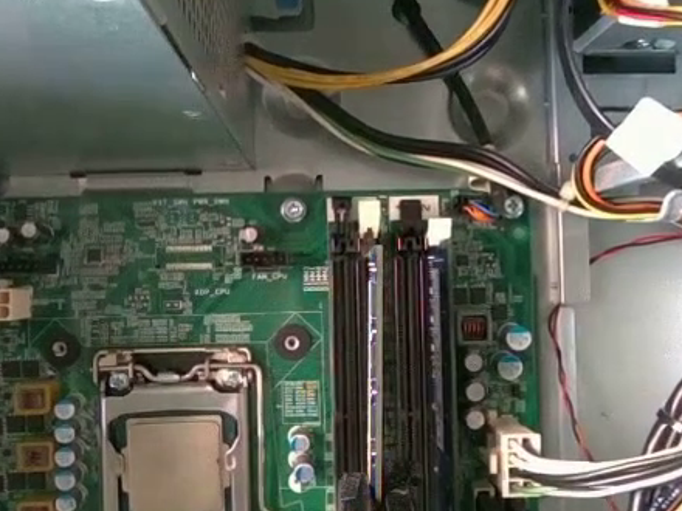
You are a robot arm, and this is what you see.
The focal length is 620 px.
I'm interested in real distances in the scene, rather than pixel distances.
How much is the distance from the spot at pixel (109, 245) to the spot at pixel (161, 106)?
8.6 cm
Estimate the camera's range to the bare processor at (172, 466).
19.3 cm
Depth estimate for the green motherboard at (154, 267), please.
20.0 cm
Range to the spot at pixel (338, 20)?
21.5 cm
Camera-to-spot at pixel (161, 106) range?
12.7 cm
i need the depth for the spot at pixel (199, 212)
20.1 cm
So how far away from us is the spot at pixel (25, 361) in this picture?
19.6 cm
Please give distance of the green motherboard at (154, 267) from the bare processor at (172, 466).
6.4 cm
